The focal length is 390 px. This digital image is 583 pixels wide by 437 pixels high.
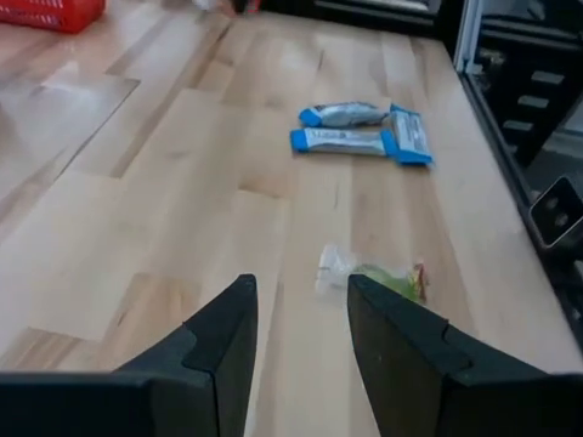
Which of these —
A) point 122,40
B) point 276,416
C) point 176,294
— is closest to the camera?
point 276,416

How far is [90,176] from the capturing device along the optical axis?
289 mm

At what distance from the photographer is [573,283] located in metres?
0.281

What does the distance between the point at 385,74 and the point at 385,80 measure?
17mm

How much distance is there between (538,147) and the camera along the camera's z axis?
70.4cm

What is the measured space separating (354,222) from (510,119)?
0.523 m

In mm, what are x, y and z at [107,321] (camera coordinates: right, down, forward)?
(-102, 57, 210)

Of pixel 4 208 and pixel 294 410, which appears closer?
pixel 294 410

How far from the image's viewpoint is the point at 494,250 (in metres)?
0.297

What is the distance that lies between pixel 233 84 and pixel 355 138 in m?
0.155

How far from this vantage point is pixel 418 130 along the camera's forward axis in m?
0.388

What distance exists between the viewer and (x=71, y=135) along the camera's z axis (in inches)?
12.62

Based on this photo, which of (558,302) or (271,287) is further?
(558,302)

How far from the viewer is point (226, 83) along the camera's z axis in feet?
1.389

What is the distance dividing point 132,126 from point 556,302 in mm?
354

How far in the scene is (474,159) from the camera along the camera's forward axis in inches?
15.11

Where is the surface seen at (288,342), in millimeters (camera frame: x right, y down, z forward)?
(-2, 70, 219)

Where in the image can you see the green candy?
[377, 278]
